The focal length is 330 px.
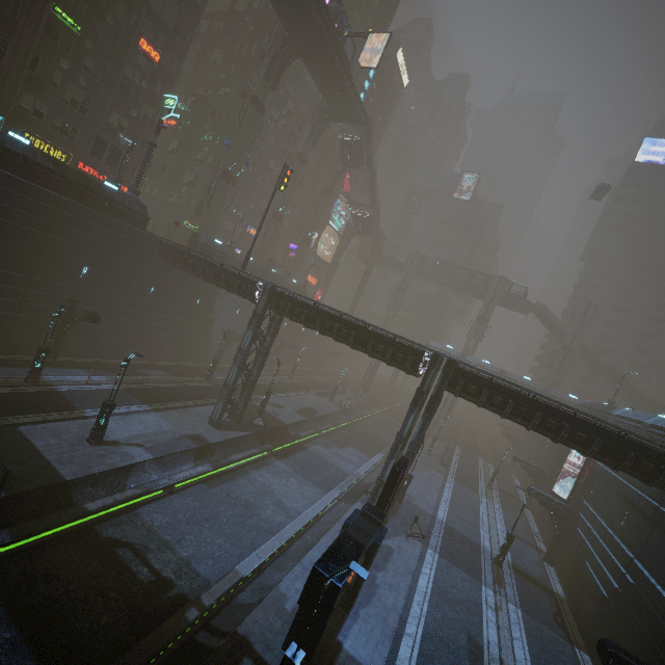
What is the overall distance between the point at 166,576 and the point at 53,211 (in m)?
23.9

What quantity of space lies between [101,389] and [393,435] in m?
37.0

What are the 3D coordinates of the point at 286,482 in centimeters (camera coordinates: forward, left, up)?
(2466, 343, -1113)

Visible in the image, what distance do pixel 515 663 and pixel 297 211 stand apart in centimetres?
6175

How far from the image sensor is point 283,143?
5319 cm

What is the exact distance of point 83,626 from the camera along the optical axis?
36.4ft

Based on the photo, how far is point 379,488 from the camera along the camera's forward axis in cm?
2033

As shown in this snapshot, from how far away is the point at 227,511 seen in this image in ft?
62.7

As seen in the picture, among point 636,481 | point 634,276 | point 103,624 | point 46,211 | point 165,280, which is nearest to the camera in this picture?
point 103,624

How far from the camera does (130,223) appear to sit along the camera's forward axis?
27.8 metres

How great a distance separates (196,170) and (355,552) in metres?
46.4

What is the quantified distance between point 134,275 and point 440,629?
3268 cm

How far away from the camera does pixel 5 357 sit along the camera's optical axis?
23250 millimetres

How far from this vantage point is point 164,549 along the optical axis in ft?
49.6

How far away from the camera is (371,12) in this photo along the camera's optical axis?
59000mm

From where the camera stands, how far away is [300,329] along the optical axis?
191 feet

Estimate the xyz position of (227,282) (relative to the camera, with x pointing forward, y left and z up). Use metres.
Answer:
(26.53, 8.42, 4.02)

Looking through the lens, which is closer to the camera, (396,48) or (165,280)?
(165,280)

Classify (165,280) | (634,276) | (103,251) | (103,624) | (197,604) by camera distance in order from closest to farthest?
(103,624) → (197,604) → (103,251) → (165,280) → (634,276)

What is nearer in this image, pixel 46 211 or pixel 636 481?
pixel 636 481

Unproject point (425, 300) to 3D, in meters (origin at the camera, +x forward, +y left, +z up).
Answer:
(79.00, -22.10, 7.53)

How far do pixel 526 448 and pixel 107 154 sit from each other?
218 ft

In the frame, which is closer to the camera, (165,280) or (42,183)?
(42,183)
